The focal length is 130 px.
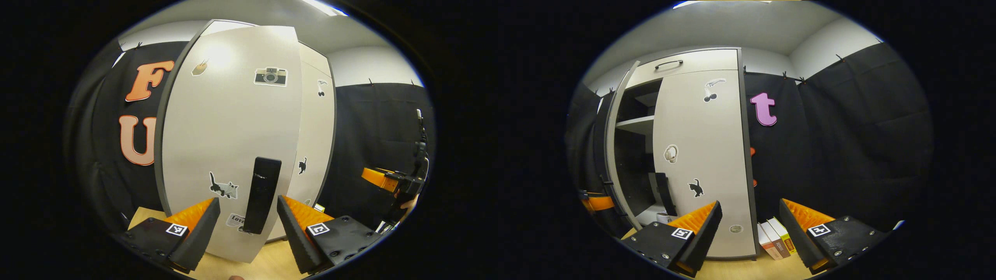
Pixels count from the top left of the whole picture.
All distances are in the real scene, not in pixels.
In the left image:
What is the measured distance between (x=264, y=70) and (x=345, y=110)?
3.926 ft

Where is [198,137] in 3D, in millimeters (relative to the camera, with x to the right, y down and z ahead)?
(-84, -8, 198)

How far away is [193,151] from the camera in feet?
0.659

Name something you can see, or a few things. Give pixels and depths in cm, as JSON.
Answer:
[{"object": "shoe cabinet", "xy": [311, 58], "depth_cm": 32.0}]

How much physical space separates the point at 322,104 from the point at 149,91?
0.777 m

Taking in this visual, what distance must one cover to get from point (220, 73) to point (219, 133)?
123 millimetres

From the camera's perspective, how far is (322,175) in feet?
1.213

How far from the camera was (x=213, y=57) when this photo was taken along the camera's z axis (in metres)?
0.187

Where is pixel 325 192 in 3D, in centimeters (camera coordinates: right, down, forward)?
(70.7, 52.6, 90.5)

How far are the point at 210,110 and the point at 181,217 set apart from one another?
0.584ft

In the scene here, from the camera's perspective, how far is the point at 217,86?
0.619 ft

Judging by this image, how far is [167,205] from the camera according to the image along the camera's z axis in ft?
0.721

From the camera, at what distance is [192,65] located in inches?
7.61

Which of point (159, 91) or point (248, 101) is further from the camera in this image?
point (159, 91)

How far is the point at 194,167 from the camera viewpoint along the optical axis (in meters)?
0.203

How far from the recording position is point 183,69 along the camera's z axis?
196mm

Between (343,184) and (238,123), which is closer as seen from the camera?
(238,123)

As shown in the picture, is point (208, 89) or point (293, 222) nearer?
point (293, 222)
